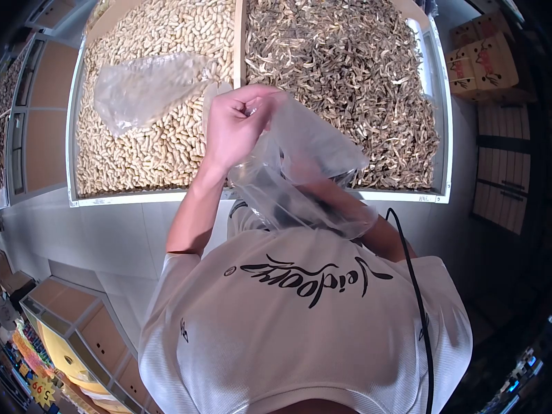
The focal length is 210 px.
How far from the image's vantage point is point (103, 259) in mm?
1798

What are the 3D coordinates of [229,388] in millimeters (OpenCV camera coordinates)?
(-40, 152, 126)

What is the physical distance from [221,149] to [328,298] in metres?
0.203

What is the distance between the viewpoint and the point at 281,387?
0.123 meters

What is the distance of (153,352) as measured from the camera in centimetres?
16.3

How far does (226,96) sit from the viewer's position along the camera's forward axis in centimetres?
19.8

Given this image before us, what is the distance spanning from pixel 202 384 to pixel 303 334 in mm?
110

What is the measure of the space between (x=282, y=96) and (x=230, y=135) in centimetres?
7.2

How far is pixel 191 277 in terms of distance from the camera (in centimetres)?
27.4

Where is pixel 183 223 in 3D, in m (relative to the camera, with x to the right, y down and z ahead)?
(-0.149, 0.025, 0.317)

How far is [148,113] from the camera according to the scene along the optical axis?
18.17 inches

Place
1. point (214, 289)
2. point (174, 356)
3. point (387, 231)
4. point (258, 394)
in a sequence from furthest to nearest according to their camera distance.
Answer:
point (387, 231) > point (214, 289) > point (174, 356) > point (258, 394)

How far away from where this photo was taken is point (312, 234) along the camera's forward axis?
0.362m

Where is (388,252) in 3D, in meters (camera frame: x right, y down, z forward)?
(0.245, 0.095, 0.405)

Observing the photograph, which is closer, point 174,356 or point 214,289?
point 174,356

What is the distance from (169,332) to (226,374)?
0.091m

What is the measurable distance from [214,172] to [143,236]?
1.867 meters

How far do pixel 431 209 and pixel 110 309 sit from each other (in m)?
4.291

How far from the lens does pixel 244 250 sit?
318 millimetres

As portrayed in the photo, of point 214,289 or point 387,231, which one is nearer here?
point 214,289

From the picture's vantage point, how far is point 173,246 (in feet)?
1.121

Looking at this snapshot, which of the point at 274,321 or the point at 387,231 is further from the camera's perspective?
the point at 387,231

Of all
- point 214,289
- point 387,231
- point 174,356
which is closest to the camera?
point 174,356
